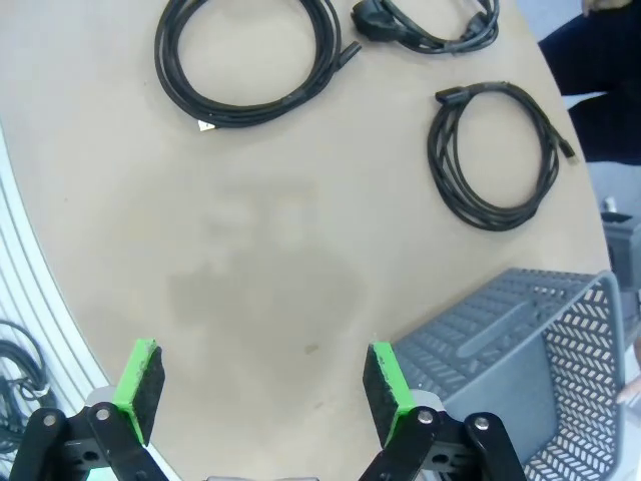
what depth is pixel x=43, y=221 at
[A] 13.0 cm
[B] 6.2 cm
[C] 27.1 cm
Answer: C
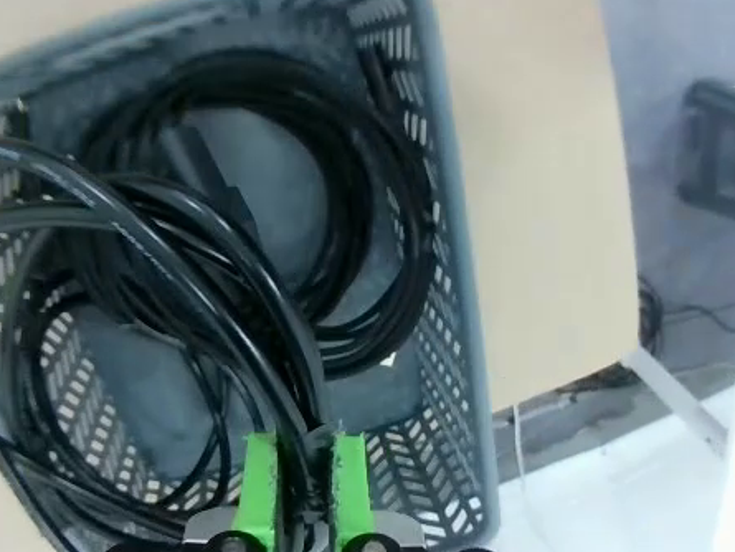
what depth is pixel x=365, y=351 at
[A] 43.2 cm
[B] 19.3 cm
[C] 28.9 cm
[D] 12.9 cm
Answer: C
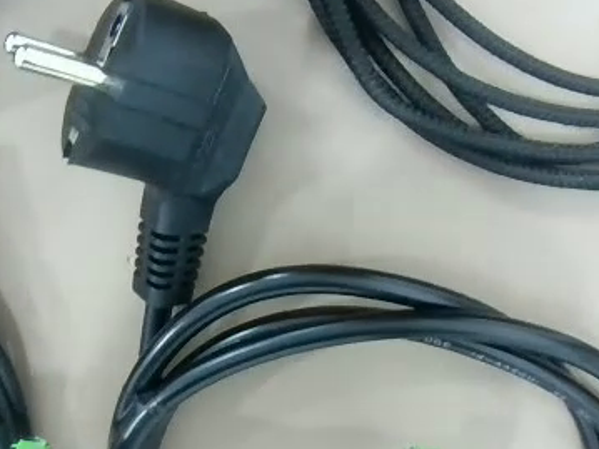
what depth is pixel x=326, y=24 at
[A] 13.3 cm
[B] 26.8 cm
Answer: A
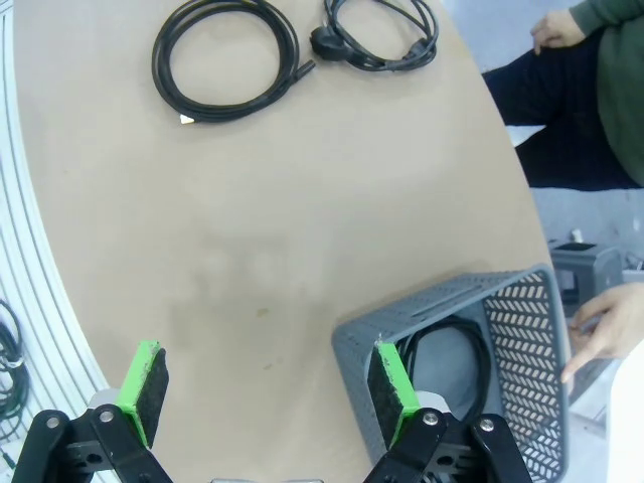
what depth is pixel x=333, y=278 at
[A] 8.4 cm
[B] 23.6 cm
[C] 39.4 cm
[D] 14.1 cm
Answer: C
